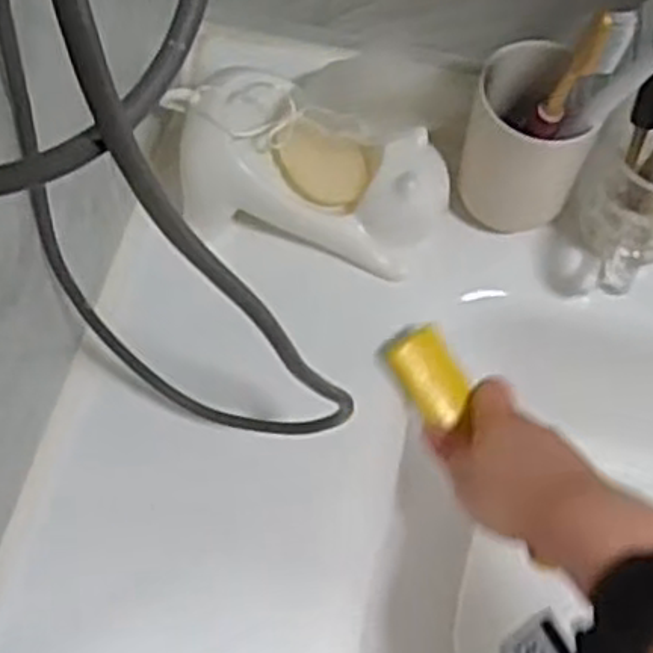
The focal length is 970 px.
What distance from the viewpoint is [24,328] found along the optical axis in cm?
45.6

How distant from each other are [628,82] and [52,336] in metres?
0.313

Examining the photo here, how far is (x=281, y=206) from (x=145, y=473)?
0.170 metres

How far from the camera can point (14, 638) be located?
47.1 centimetres

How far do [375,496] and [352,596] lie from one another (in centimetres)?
5.7

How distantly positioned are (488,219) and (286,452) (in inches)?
7.35

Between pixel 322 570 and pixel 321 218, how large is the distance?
0.200 meters

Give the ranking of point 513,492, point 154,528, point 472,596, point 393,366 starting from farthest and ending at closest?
point 472,596, point 393,366, point 154,528, point 513,492

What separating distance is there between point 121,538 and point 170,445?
55mm

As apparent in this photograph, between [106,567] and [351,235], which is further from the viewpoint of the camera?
[351,235]

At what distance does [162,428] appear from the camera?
1.720 feet

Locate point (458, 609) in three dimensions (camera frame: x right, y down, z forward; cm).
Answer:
(8.4, 18.1, 61.6)

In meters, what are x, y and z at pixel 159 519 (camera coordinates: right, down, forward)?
(-0.087, 0.100, 0.507)

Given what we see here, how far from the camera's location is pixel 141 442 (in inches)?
20.52

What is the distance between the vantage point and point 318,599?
50.0 centimetres

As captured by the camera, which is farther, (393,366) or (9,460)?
(393,366)

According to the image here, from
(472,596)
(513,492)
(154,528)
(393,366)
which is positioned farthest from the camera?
(472,596)

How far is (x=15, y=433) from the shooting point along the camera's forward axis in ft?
1.564

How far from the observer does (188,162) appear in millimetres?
551

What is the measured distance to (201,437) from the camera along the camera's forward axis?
0.525 meters

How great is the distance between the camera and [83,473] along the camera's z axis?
0.508 metres

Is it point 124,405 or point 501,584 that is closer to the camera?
point 124,405

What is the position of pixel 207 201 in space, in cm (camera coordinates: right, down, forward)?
(-6.8, -7.2, 56.5)
